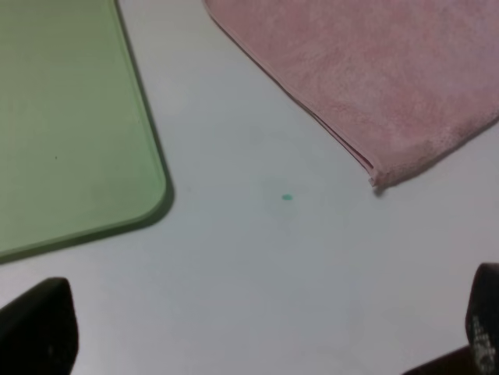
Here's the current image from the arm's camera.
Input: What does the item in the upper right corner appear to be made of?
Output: It appears to be made of a soft, fuzzy fabric.
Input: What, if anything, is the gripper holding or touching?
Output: Nothing visible.
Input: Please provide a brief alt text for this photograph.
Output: A pale green, tray-like object and a pink cloth lie on a white surface, with dark gripper parts visible at the lower edges.
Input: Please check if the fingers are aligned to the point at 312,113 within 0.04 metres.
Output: No.
